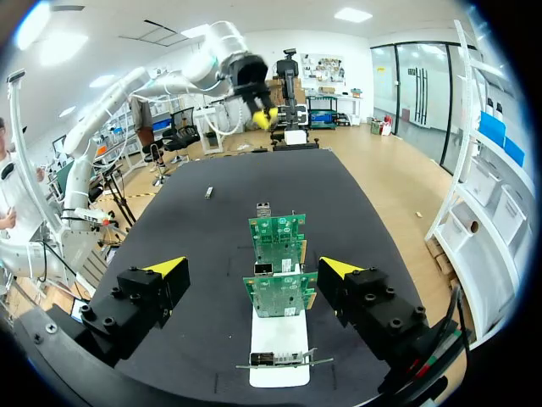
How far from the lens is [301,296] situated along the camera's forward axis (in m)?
0.159

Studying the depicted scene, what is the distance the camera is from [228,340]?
20.0 centimetres

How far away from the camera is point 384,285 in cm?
6.0

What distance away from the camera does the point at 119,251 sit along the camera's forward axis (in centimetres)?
36.5

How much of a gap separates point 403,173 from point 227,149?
274.5 centimetres

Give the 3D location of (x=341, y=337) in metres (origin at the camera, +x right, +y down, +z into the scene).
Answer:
(0.118, 0.201, 0.179)

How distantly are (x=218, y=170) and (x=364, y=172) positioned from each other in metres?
1.960

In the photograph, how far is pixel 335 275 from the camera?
8.2cm

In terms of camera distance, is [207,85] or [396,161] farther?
[396,161]

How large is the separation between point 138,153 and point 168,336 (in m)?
5.392

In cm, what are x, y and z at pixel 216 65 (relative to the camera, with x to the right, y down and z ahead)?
(-11.5, -34.8, 36.8)

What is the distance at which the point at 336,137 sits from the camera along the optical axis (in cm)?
303.8

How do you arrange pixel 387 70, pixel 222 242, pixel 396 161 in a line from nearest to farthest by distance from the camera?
pixel 222 242 → pixel 396 161 → pixel 387 70

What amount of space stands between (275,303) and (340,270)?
12.1cm

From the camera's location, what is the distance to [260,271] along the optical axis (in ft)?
0.464

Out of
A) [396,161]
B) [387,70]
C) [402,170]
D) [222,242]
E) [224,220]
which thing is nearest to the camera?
[222,242]

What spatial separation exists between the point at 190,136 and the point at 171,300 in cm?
227.2

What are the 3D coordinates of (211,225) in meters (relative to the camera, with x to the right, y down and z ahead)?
(-0.117, 0.068, 0.418)

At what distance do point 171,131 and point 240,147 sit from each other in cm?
123.1

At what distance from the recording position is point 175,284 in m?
0.081

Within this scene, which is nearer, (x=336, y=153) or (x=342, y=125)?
(x=336, y=153)

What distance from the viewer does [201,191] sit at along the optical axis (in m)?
0.554

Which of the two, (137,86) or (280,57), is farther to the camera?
(280,57)
